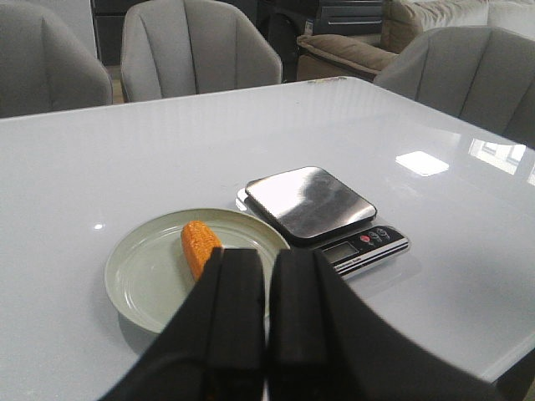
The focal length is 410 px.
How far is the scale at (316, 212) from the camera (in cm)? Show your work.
Real size ≈ 19.7 cm
Edge pixels: (266, 177), (383, 262)
Size in the image = √((383 − 266)² + (262 − 177)²) = 145 px
Depth = focal length × real size / size in the image = 410 × 19.7 / 145 = 55.7 cm
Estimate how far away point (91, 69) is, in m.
1.019
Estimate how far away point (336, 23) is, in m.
2.133
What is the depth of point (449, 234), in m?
0.568
